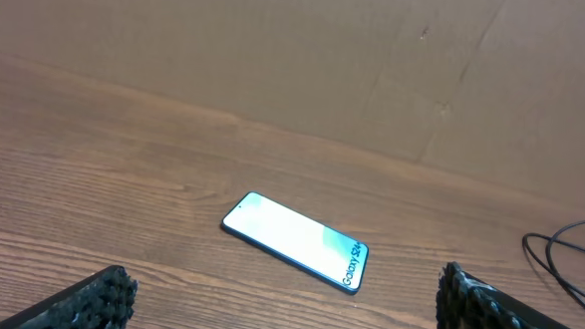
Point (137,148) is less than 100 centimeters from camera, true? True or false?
true
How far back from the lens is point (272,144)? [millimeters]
550 millimeters
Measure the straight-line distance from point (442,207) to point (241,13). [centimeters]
45.7 centimeters
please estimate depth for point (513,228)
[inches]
20.8 inches
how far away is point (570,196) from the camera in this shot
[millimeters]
700 millimeters
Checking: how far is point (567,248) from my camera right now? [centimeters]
52.2 centimeters
